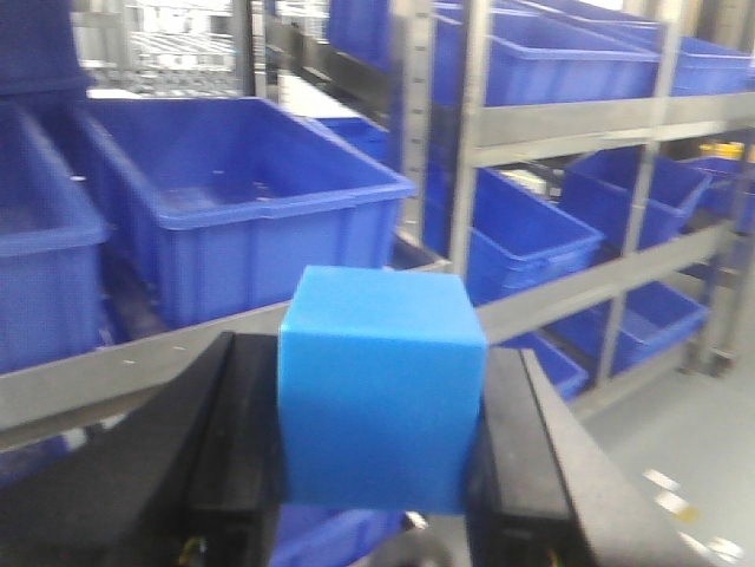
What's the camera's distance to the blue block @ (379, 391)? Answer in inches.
The depth is 3.7 inches.
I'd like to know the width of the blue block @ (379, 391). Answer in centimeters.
3.2 centimeters
